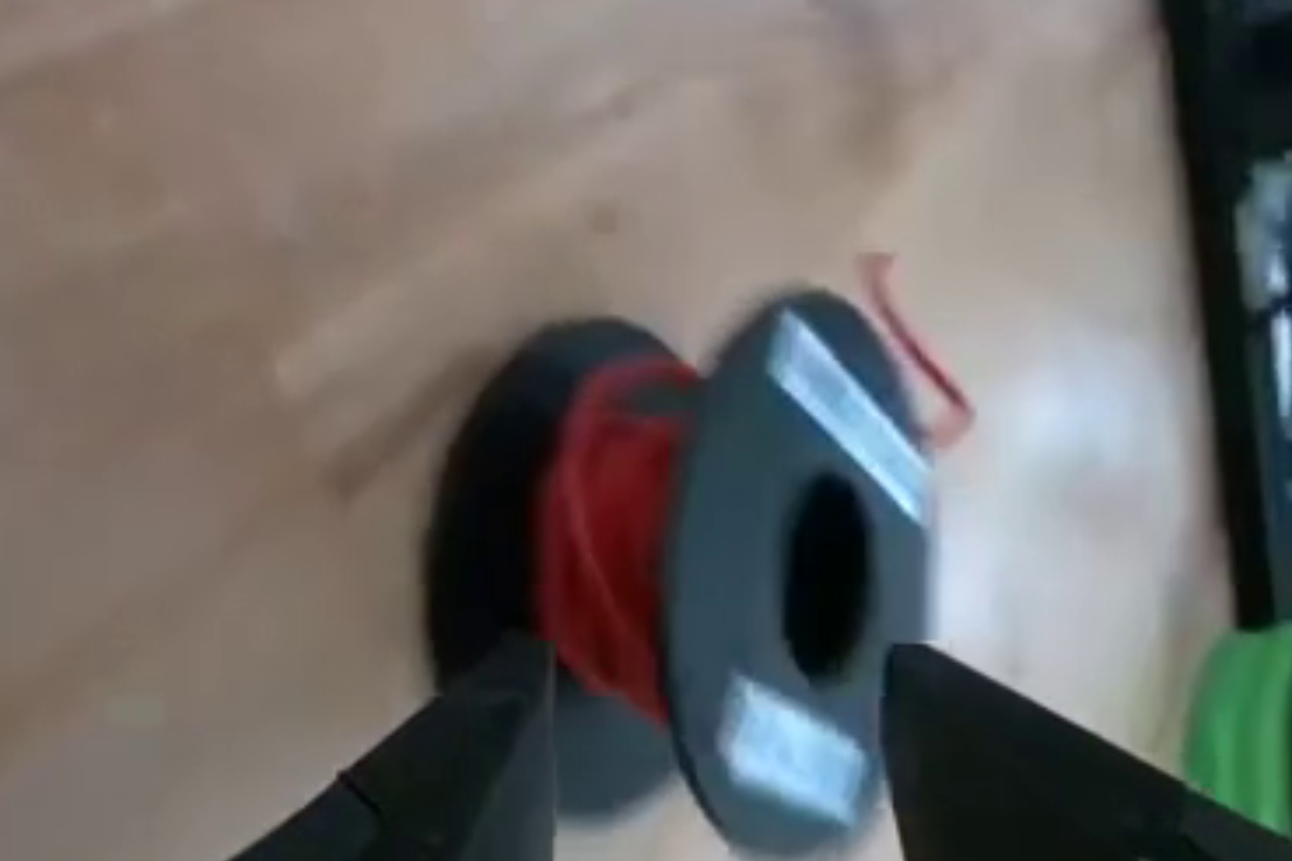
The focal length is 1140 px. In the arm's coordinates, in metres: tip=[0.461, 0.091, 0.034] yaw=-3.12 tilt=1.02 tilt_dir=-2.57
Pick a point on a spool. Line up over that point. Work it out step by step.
Spool: pixel (789, 544)
Where the gripper would land: (703, 683)
Offset right in the image ≈ 0.018 m
Offset up in the image ≈ 0.015 m
Image right, in the arm's axes = (cos(yaw), sin(yaw)) = (cos(-3.12), sin(-3.12)) = (-1.000, -0.022)
Image up, in the arm's axes = (-sin(yaw), cos(yaw)) = (0.022, -1.000)
Move = offset right * image right + offset up * image up = 0.018 * (-1.000, -0.022) + 0.015 * (0.022, -1.000) = (-0.018, -0.015) m
Goal = tip + move = (0.461, 0.091) + (-0.018, -0.015) = (0.443, 0.076) m
Distance to move = sqrt((-0.018)^2 + (-0.015)^2) = 0.023 m
Lined up already (within 0.02 m)? 0.023 >= 0.02, so no
